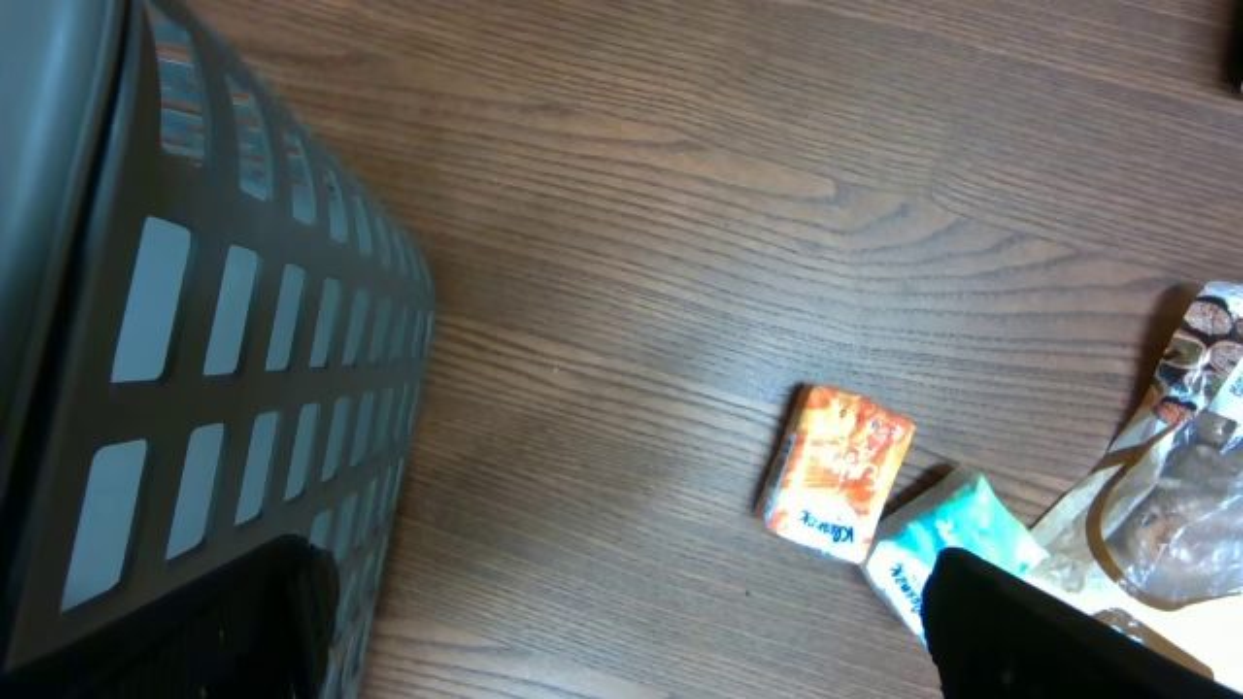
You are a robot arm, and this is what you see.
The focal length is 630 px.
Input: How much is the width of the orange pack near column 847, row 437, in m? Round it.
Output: ~0.06 metres
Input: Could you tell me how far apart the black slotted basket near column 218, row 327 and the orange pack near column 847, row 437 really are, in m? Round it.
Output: ~0.27 metres
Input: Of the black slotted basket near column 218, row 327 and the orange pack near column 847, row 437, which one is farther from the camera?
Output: the orange pack
